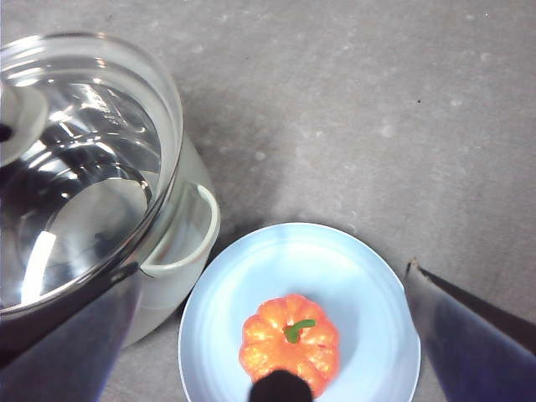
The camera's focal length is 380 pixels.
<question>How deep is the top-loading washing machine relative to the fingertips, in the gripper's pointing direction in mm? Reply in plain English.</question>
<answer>No top-loading washing machine in view, so I can't say.</answer>
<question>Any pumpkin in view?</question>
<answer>yes</answer>
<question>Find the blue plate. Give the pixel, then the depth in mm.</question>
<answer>(368, 293), 344 mm</answer>
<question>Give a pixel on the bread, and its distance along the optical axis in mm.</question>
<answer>I don't see any bread in this image.</answer>
